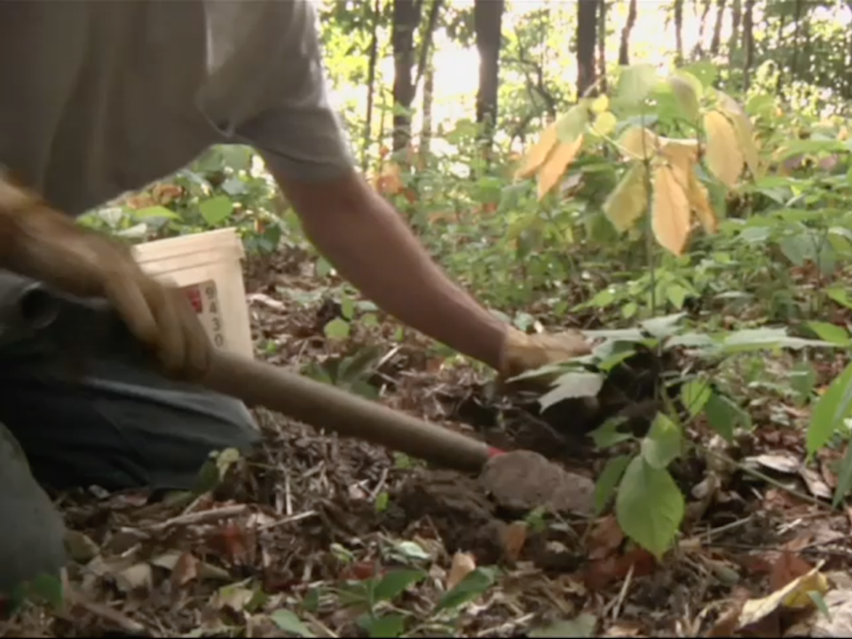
Report the depth difference of pixel (355, 243) with respect to the wilted leaf at (649, 506). Use feet. Just the number.
Answer: 2
Which of these two is further from the camera: pixel (810, 245), the wooden tool handle at (341, 412)?
Answer: pixel (810, 245)
I'd like to know the distance between the wooden tool handle at (341, 412) and the white plastic bucket at (206, 281). Use feet. Just the number.
Answer: 2
Of the two, pixel (184, 536) and the white plastic bucket at (206, 281), which is closest to the camera?
Answer: pixel (184, 536)
Work out how far pixel (78, 155) is from the camera's viewpoint. Use feet. Just the number.
Answer: 8
